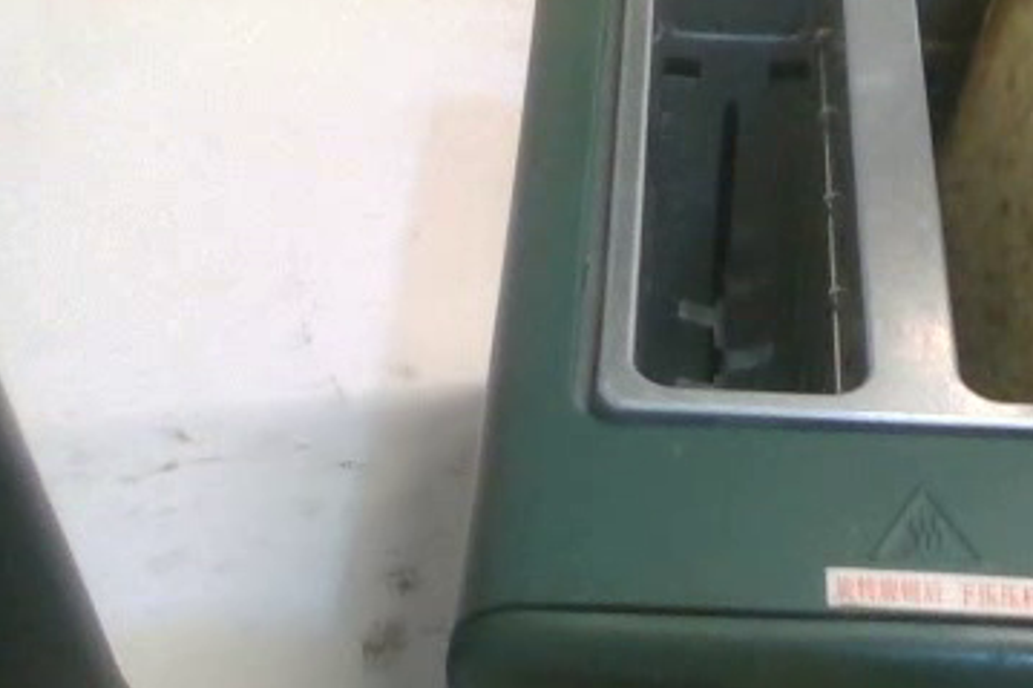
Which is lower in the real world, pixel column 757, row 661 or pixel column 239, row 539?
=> pixel column 239, row 539
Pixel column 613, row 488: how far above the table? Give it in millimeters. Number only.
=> 163
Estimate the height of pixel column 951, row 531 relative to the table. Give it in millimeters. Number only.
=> 164
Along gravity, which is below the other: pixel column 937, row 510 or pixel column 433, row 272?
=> pixel column 433, row 272
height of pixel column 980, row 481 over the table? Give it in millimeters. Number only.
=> 164
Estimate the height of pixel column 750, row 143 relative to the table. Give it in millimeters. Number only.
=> 114
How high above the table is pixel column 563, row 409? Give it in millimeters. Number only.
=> 163
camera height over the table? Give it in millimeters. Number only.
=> 336
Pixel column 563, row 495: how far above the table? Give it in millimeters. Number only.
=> 163
